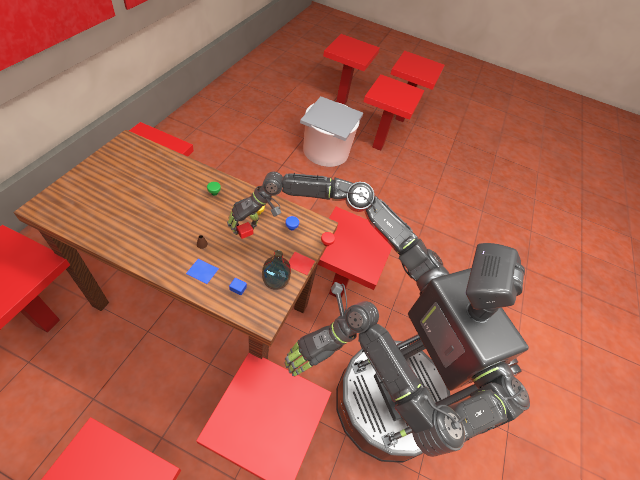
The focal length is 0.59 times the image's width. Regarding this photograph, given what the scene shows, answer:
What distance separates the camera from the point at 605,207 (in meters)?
3.178

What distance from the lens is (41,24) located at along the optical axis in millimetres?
1894

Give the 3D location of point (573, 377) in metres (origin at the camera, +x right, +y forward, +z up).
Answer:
(1.457, 2.217, -0.790)

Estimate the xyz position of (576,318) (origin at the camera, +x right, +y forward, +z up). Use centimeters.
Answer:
(164.1, 246.8, -50.2)

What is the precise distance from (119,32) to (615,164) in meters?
4.182

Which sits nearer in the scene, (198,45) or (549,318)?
(549,318)

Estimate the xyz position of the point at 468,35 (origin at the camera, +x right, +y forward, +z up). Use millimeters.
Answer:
(1674, 4348, 2305)

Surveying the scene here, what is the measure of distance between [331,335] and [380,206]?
509mm

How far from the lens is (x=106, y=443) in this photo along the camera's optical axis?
1283 mm

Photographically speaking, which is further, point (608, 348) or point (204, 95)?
point (204, 95)

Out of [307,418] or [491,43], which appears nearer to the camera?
[307,418]

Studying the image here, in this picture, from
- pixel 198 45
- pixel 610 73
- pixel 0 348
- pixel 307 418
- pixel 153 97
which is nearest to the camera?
pixel 307 418

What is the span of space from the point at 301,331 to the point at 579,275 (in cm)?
200.6

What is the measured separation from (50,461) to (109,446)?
62.8cm

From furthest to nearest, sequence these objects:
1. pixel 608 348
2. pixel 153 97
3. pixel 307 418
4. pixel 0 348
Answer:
pixel 153 97 → pixel 608 348 → pixel 0 348 → pixel 307 418

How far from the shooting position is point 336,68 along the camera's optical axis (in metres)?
3.897

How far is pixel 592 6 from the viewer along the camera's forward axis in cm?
373.8

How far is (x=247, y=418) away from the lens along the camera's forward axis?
138.9cm

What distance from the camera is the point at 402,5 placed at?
4.409m

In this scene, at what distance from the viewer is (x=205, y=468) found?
1.702 metres

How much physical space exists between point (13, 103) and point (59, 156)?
0.384 meters

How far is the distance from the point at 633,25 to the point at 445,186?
2688mm

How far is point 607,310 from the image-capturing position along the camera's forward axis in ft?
8.339
